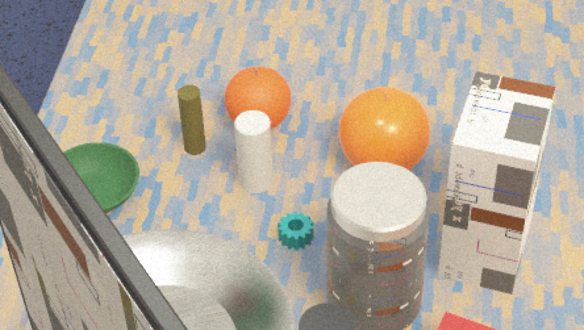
* **the cylinder at (254, 151) z distance from camera:** 102.9cm
* **lens-to-surface at (450, 203) distance:** 92.9cm
* **the gear at (291, 233) camera range:** 101.5cm
